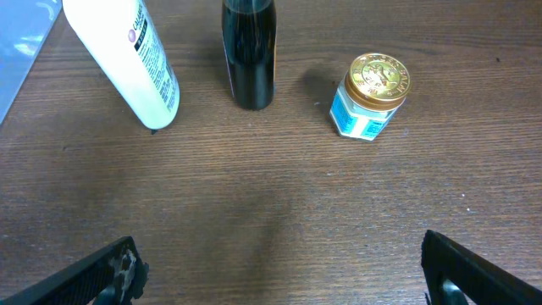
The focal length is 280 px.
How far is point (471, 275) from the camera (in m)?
0.066
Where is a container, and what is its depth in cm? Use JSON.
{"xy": [375, 85], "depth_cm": 16.3}
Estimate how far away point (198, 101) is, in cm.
22.2
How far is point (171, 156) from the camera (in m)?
0.200
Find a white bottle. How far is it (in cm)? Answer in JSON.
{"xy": [112, 24], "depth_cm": 12.9}
